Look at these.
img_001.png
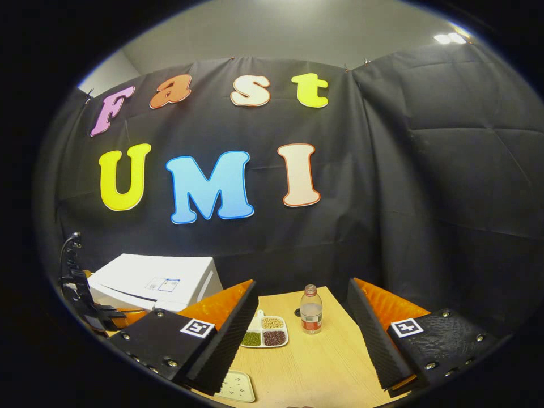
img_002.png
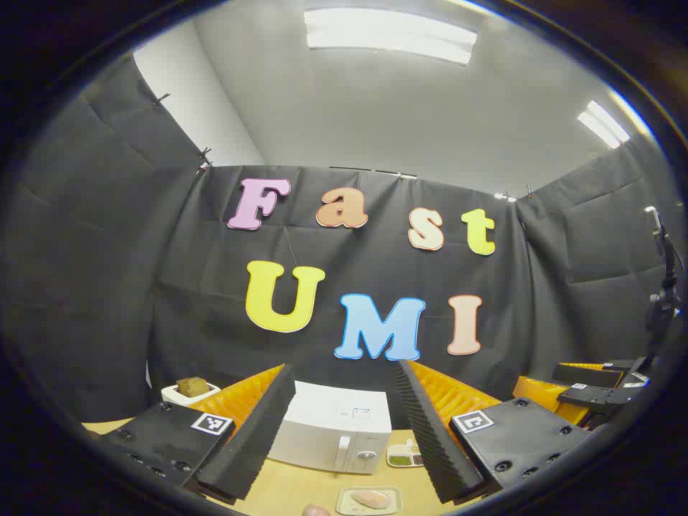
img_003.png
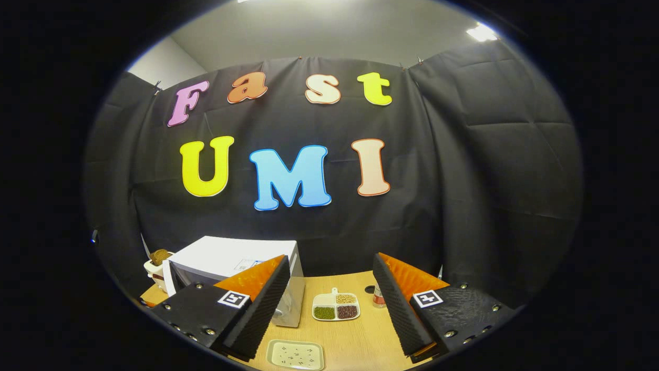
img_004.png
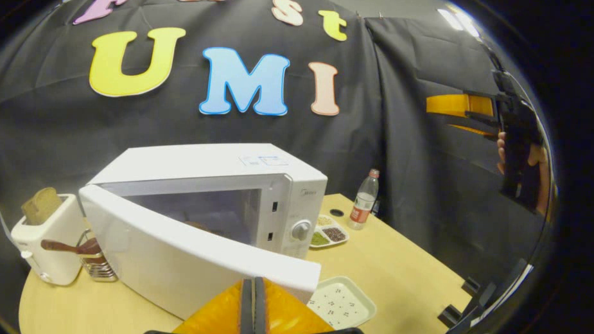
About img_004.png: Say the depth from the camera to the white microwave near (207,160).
39.4 cm
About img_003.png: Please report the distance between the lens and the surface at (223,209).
64.7 cm
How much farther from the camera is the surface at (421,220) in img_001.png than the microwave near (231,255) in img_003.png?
8.7 cm
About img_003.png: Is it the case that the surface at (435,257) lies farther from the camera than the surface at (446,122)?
yes
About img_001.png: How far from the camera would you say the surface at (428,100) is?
37.1 cm
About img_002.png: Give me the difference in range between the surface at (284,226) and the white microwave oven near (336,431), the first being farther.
69.8 cm
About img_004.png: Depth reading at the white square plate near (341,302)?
36.8 cm
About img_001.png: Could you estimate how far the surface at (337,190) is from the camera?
72.8 cm
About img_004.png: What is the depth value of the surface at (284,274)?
13.4 cm
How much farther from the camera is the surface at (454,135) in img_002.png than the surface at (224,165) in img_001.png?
135.2 cm
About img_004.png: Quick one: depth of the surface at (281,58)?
78.8 cm
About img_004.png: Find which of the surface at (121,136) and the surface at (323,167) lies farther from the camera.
the surface at (323,167)
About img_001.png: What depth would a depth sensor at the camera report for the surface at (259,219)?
69.9 cm
